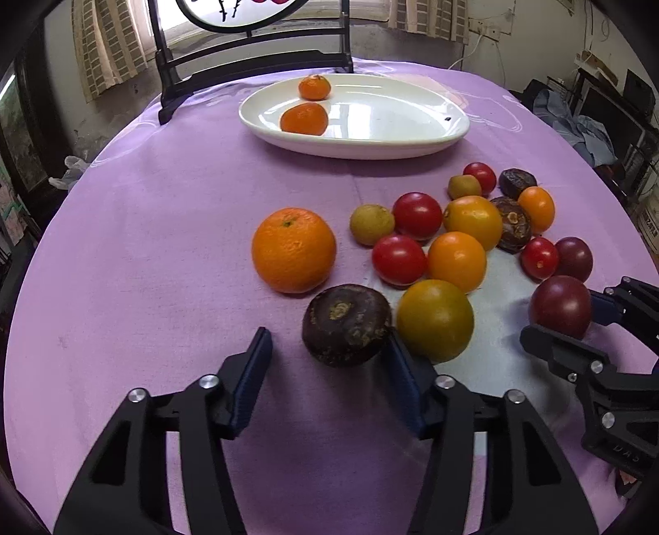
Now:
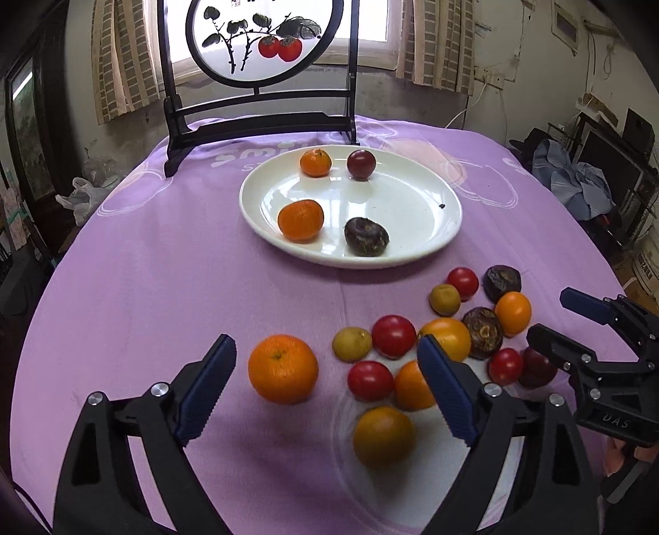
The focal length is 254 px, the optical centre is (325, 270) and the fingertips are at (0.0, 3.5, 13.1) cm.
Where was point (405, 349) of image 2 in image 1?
[432, 229]
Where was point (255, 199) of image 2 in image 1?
[255, 114]
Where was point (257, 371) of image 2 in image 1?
[262, 246]
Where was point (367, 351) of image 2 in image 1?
[390, 230]
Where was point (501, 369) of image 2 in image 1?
[537, 257]
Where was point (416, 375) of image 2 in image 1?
[456, 240]
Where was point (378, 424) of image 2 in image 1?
[423, 295]
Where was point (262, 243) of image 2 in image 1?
[265, 153]
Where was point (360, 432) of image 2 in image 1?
[402, 309]
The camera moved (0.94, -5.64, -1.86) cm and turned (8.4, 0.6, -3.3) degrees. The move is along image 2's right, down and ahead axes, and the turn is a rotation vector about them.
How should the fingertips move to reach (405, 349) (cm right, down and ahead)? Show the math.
In image 1: (432, 229)
Lens distortion: too large to triangulate
Depth by eye ≈ 16.3 cm
Right of the camera ≈ 5.5 cm
Down from the camera ≈ 5.4 cm
From the fingertips = (right, down, depth) − fingertips = (5.5, 5.4, 16.3) − (0.0, 3.5, 13.1) = (5.5, 1.9, 3.2) cm
Would closing now pinch that exact spot? no
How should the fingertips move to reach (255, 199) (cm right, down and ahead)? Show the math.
In image 1: (255, 114)
Lens distortion: too large to triangulate
Depth by eye ≈ 27.6 cm
Right of the camera ≈ -8.1 cm
Down from the camera ≈ -8.2 cm
From the fingertips = (right, down, depth) − fingertips = (-8.1, -8.2, 27.6) − (0.0, 3.5, 13.1) = (-8.1, -11.7, 14.5) cm
Would closing now pinch that exact spot? no
